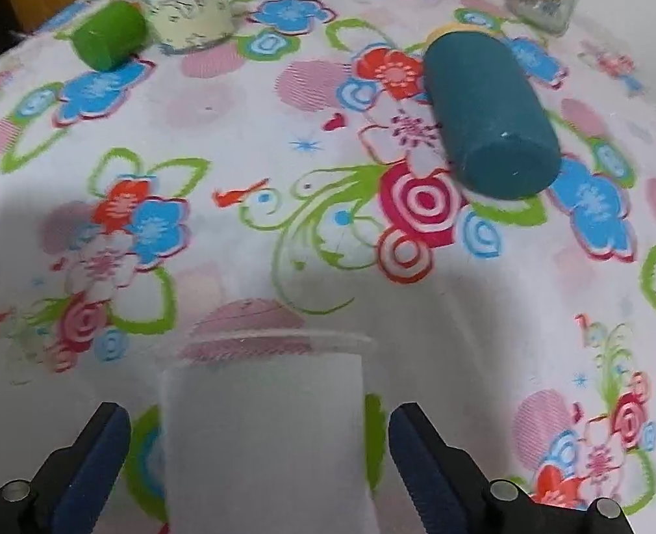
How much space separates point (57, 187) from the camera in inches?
8.21

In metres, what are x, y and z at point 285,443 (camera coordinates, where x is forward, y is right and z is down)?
(0.106, -0.011, 0.050)

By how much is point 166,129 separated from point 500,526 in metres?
0.258

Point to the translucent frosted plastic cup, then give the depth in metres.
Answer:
[265, 459], 0.104 metres

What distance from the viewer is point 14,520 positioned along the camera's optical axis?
47 millimetres

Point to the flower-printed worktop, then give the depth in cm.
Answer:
(236, 173), 21.3 cm

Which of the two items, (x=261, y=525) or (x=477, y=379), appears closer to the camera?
(x=261, y=525)

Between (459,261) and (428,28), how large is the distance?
0.241m

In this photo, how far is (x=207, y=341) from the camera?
0.168m

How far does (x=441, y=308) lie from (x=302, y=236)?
0.246 feet

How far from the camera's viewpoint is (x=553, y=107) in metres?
0.267

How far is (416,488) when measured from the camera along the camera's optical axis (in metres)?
0.090

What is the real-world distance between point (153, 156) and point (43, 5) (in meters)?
0.864

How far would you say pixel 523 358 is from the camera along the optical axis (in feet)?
0.560

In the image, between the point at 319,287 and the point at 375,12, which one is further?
the point at 375,12

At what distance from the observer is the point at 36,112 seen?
0.249m

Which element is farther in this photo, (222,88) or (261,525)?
(222,88)

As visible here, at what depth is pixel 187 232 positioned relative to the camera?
0.635ft

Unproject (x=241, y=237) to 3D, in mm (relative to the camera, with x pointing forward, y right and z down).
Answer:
(193, -42, -15)
